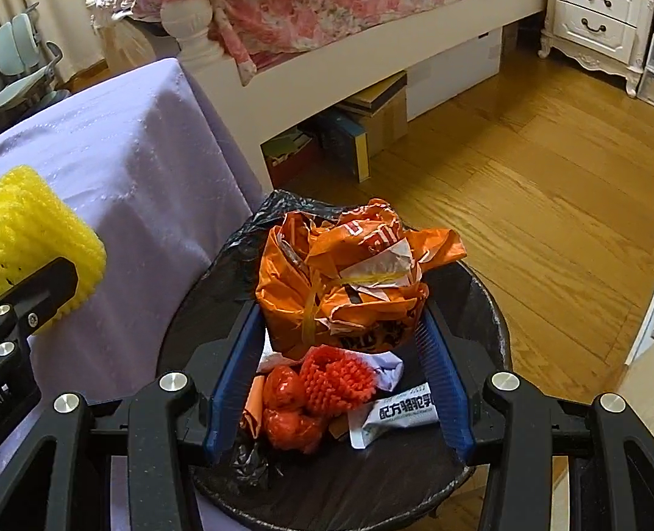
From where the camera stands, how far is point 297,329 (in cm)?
11.3

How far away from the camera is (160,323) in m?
0.282

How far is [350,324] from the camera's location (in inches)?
4.18

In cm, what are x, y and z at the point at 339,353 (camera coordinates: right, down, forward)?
(1.1, 7.6, 31.7)

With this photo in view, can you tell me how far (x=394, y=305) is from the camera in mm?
104

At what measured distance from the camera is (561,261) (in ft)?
2.594

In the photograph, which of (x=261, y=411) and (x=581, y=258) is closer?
(x=261, y=411)

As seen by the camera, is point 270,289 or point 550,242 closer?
point 270,289

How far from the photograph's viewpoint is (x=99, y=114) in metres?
0.296

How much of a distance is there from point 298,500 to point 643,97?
1930mm

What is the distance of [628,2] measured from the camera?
2.851 ft

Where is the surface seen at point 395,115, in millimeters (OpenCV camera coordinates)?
(205, -444, 1042)

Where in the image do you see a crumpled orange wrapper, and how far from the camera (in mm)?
(347, 275), 107 mm

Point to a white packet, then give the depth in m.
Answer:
[401,415], 0.275 m

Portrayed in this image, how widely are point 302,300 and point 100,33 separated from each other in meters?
2.237

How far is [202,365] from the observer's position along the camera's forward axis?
8.8 cm

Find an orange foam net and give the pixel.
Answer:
(334, 379)

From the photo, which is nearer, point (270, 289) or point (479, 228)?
point (270, 289)

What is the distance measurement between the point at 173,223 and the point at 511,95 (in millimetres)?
1403

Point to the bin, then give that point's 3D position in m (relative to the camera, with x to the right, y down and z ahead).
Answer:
[481,312], at (0.118, 0.038, 0.272)

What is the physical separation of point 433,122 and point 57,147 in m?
1.156

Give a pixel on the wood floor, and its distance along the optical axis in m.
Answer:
[554,190], 0.925 m
